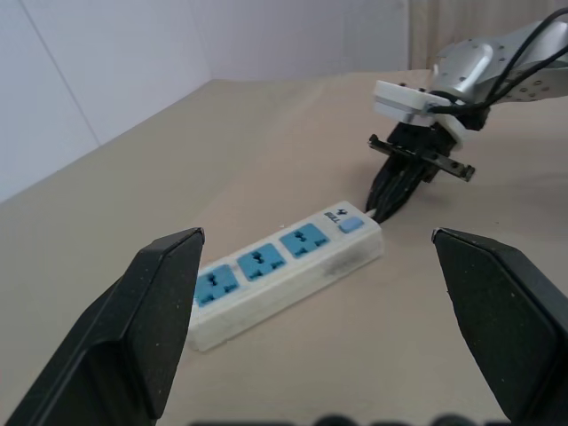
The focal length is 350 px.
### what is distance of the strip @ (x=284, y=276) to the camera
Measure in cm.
Its depth is about 26.7 cm.

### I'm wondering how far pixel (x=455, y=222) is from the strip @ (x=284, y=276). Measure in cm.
That's roughly 17.3 cm.

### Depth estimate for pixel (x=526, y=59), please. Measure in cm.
Somewhere near 28.7 cm.

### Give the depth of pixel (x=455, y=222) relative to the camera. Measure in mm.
It's about 322 mm away.

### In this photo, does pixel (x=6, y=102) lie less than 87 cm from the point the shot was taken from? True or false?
True

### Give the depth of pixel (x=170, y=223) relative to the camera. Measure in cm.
Depth: 41.7 cm.

